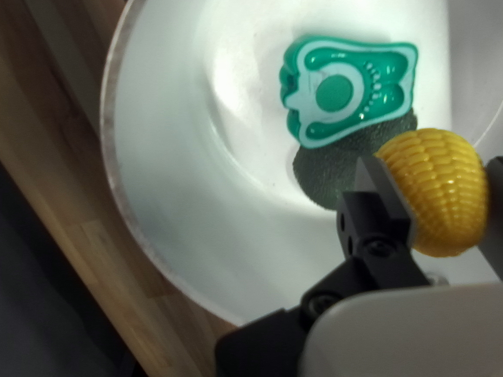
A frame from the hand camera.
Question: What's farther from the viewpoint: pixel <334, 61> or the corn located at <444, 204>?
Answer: pixel <334, 61>

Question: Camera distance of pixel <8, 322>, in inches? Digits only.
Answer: 16.6

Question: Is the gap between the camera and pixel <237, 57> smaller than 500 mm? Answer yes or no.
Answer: Yes.

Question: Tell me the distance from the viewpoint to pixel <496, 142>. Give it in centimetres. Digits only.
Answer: 22.0

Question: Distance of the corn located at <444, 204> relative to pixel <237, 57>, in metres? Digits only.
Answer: 0.118

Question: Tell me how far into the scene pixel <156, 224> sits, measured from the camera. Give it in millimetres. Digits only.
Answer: 177

